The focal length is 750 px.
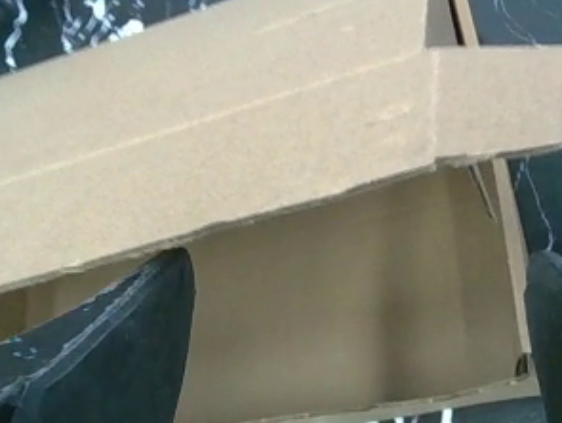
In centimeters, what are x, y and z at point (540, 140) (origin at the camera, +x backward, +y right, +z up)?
(-12.8, 4.6, 1.3)

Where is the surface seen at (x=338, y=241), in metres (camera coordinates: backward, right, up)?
(-0.343, 0.027, -0.013)

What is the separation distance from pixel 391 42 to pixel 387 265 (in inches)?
6.05

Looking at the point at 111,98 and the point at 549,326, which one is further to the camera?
the point at 111,98

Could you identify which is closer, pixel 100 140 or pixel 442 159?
pixel 442 159

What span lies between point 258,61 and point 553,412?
5.48 inches

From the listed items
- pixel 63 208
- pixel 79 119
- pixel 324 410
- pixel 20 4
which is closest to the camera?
pixel 63 208

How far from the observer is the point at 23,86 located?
0.340m

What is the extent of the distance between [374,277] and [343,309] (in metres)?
0.019

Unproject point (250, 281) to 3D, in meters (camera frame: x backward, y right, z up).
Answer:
(-0.355, -0.013, -0.032)

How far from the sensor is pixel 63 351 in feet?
0.321

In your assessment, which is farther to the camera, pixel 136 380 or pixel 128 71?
pixel 128 71

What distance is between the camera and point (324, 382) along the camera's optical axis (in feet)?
1.055

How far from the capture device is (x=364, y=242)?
1.108 feet

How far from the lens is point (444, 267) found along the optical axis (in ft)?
1.042

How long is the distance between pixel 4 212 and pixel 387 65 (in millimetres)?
100

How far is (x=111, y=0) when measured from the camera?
478 millimetres

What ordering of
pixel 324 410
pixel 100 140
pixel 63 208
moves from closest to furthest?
pixel 63 208
pixel 100 140
pixel 324 410

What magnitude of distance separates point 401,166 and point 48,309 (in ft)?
0.989

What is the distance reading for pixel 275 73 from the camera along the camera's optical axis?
0.209 metres

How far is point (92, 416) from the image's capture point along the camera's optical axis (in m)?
0.099

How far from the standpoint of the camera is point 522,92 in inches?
5.67

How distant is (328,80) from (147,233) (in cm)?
6.3
